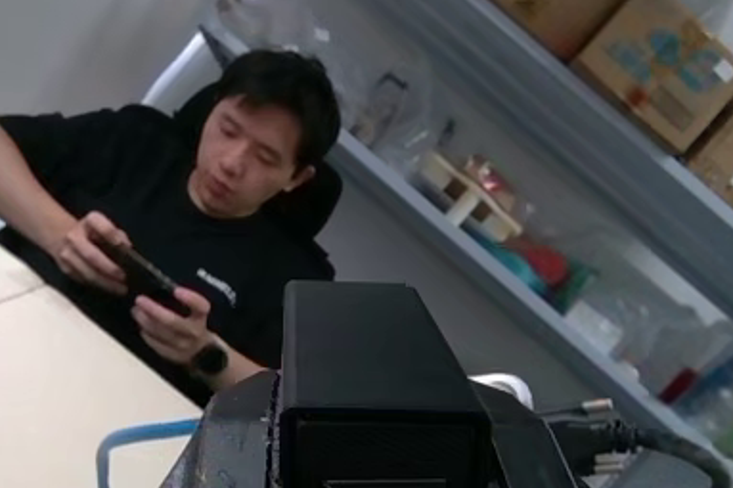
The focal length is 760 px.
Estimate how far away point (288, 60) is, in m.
1.052
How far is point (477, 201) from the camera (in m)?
1.608
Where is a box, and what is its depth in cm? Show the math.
Position in the image: (655, 60)
Opposite edges: (611, 21), (718, 114)
Size in the image = sqrt((718 - 611)^2 + (114 - 21)^2) = 142 px
Physical size: about 27.3 cm
Distance from the camera = focal length * physical size / size in the image = 760 * 27.3 / 142 = 146.1 cm
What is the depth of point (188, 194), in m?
1.137
